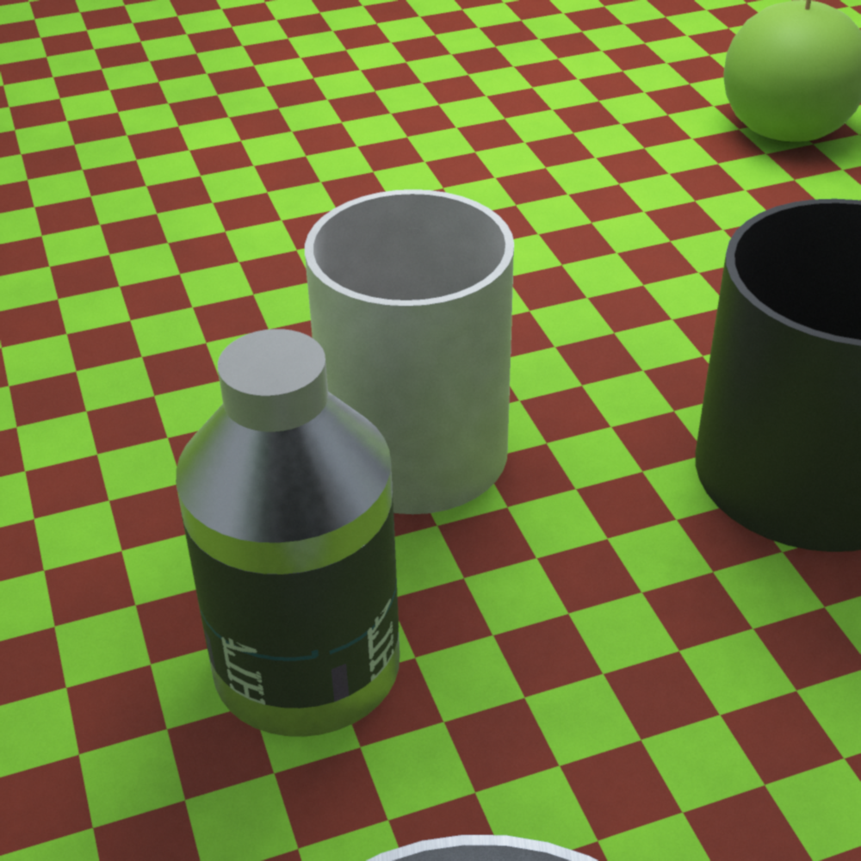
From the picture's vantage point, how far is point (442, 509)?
514 mm

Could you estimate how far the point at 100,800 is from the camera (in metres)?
0.420

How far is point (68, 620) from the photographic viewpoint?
1.562ft

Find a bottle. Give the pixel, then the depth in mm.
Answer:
(291, 541), 378 mm

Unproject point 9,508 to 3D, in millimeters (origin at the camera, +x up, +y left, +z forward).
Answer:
(-30, 162, 519)

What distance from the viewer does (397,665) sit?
454mm

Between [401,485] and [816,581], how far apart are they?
15.5 centimetres

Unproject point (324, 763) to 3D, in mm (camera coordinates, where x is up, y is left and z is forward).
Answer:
(-106, 34, 429)

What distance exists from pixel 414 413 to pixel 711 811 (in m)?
0.167

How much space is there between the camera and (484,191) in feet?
2.263

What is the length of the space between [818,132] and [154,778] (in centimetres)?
47.7

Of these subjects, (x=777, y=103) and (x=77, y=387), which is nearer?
(x=77, y=387)

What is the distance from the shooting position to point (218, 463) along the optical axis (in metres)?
0.382

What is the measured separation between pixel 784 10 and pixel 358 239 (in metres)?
0.310

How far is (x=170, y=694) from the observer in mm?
451

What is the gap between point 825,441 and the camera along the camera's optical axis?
46.3 centimetres

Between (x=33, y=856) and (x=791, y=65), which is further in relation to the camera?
(x=791, y=65)
